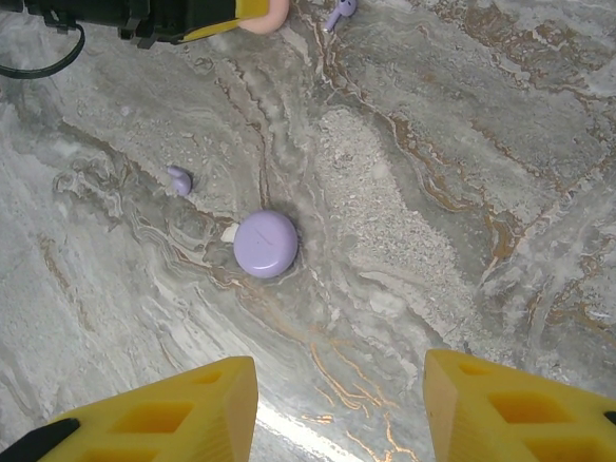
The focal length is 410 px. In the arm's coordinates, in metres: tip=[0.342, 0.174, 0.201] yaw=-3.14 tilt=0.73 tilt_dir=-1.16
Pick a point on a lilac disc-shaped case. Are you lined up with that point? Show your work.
Lilac disc-shaped case: pixel (267, 243)
Where the gripper would land if it went straight down: (437, 328)
Gap right in the picture ≈ -0.112 m
Gap up in the picture ≈ 0.060 m
Picture right, in the arm's axes = (cos(yaw), sin(yaw)) = (cos(-3.14), sin(-3.14)) = (-1.000, -0.002)
Picture up, in the arm's axes = (-sin(yaw), cos(yaw)) = (0.002, -1.000)
Move = gap right × picture right + gap up × picture up = -0.112 × (-1.000, -0.002) + 0.060 × (0.002, -1.000) = (0.112, -0.060) m
Target = tip + move = (0.342, 0.174) + (0.112, -0.060) = (0.454, 0.114) m
Length of the move = √(0.112² + (-0.060)²) = 0.127 m
Lined up (within 0.02 m)? 0.127 ≥ 0.02, so no
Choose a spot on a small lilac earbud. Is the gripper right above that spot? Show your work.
Small lilac earbud: pixel (180, 180)
Where the gripper would land if it went straight down: (437, 328)
Gap right in the picture ≈ -0.198 m
Gap up in the picture ≈ 0.119 m
Picture right, in the arm's axes = (cos(yaw), sin(yaw)) = (cos(-3.14), sin(-3.14)) = (-1.000, -0.002)
Picture up, in the arm's axes = (-sin(yaw), cos(yaw)) = (0.002, -1.000)
Move = gap right × picture right + gap up × picture up = -0.198 × (-1.000, -0.002) + 0.119 × (0.002, -1.000) = (0.198, -0.119) m
Target = tip + move = (0.342, 0.174) + (0.198, -0.119) = (0.540, 0.055) m
Length of the move = √(0.198² + (-0.119)²) = 0.231 m
Lined up (within 0.02 m)? 0.231 ≥ 0.02, so no
